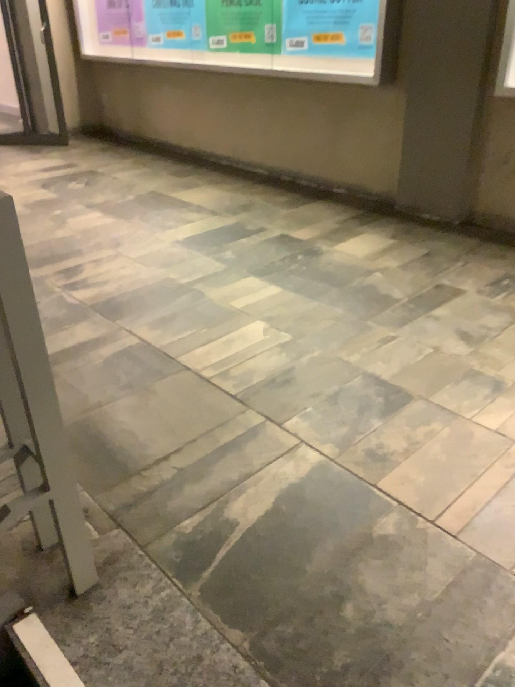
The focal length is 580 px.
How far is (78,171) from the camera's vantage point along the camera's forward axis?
474 centimetres

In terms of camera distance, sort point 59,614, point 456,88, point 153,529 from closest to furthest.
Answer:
point 59,614
point 153,529
point 456,88

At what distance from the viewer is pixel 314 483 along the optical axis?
159 cm

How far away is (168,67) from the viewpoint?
500cm

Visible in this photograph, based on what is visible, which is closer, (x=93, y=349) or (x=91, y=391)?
(x=91, y=391)

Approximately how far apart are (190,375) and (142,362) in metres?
0.21

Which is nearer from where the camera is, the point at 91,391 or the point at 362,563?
the point at 362,563

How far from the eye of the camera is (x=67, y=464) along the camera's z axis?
115 cm

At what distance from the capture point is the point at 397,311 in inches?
97.4

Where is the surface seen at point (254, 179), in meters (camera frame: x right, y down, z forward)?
(-0.01, -1.22, 4.51)

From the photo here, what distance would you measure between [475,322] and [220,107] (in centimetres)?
331

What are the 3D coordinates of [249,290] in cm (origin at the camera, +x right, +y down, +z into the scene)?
(-3, -22, 269)

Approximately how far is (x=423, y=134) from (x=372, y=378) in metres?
2.06

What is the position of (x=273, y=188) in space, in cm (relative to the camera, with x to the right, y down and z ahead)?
(13, -111, 429)

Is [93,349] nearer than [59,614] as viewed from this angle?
No

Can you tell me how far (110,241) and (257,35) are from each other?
214 centimetres

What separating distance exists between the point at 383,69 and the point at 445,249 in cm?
127

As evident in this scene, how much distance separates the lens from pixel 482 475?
1.60m

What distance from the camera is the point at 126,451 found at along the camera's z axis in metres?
1.72

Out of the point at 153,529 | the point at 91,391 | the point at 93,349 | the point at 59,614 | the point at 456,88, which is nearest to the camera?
the point at 59,614

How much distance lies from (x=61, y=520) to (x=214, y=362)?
1006 mm

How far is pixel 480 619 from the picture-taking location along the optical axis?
1.22 meters

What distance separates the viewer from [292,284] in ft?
8.94
